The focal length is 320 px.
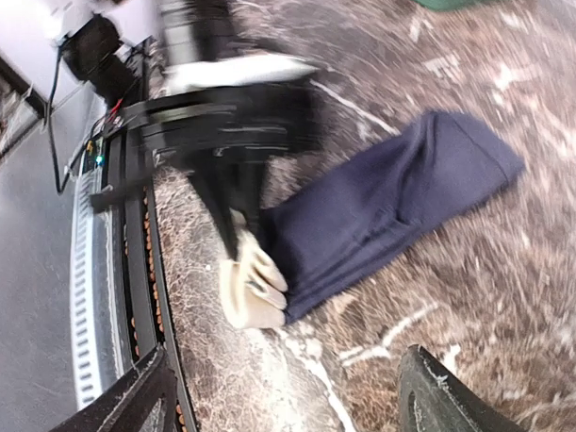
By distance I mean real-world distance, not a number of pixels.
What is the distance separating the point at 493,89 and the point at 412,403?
277mm

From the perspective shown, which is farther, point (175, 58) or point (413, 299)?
point (413, 299)

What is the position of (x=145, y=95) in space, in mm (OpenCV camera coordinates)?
(-210, -178, 424)

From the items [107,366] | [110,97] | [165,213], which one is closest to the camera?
[107,366]

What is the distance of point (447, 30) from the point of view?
0.294 m

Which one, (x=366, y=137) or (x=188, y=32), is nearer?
(x=188, y=32)

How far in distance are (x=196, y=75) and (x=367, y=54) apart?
231 mm

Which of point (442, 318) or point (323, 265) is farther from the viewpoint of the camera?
point (323, 265)

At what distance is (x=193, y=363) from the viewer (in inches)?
8.30

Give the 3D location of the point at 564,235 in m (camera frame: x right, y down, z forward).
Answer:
(0.190, 0.013, 0.166)

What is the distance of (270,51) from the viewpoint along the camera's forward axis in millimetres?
369

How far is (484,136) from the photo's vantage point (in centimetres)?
21.8

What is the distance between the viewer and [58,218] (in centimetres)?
35.1

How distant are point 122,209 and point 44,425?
0.251m

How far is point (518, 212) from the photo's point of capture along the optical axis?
0.186 m

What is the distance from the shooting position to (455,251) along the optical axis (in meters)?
0.191

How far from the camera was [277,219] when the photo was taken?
0.769 ft

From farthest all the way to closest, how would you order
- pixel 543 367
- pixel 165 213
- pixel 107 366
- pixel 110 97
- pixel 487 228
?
pixel 110 97
pixel 165 213
pixel 107 366
pixel 487 228
pixel 543 367

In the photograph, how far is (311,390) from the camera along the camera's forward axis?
0.588ft

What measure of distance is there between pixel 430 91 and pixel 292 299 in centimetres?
21.7

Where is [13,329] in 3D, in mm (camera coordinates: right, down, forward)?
(-350, 145, 291)

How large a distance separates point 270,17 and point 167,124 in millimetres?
369

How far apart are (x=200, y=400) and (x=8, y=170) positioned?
0.709 metres
